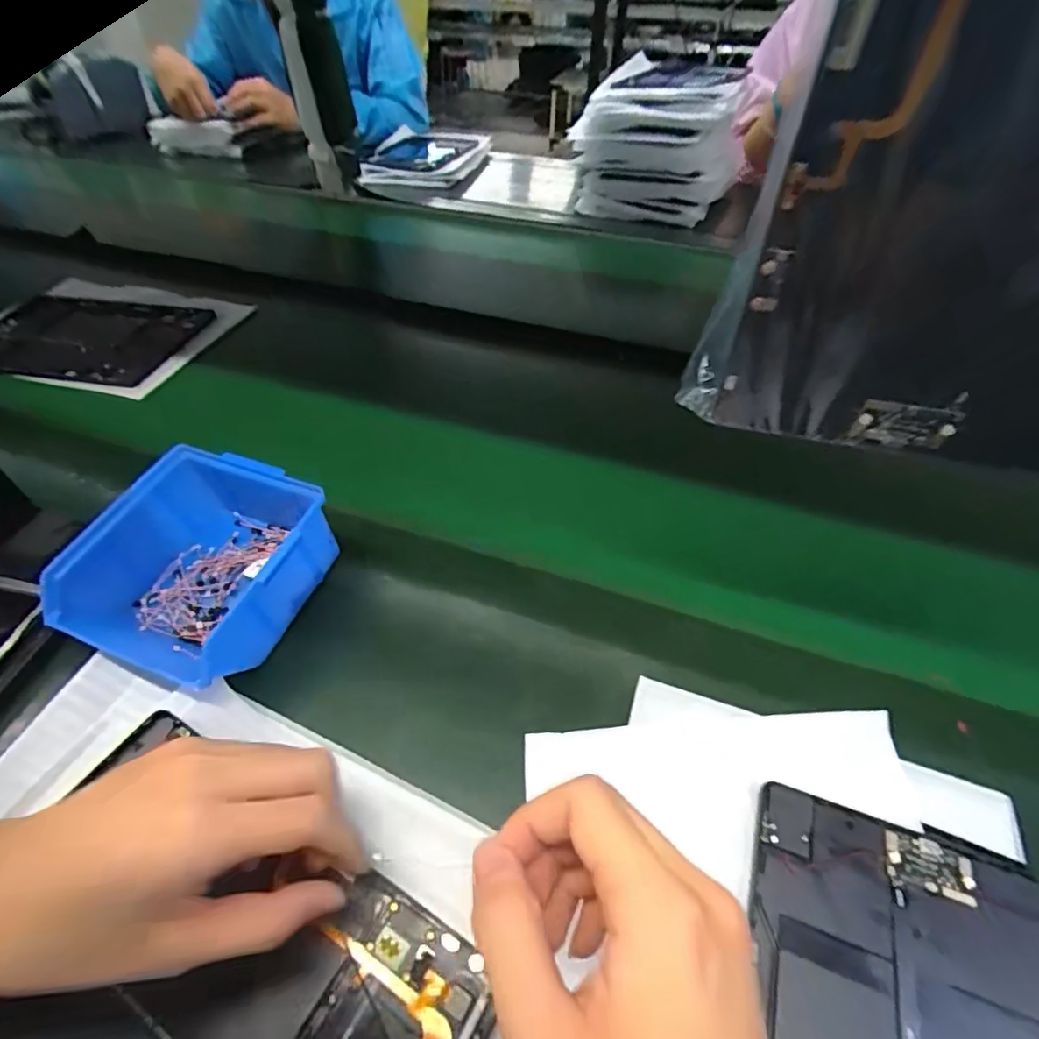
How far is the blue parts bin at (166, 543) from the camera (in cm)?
35.0
